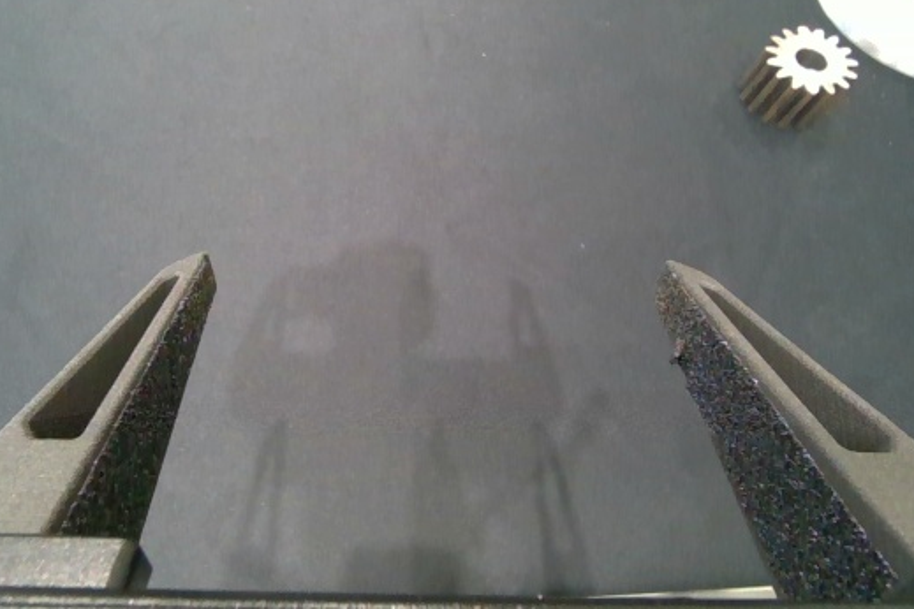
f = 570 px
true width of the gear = 4.2 cm
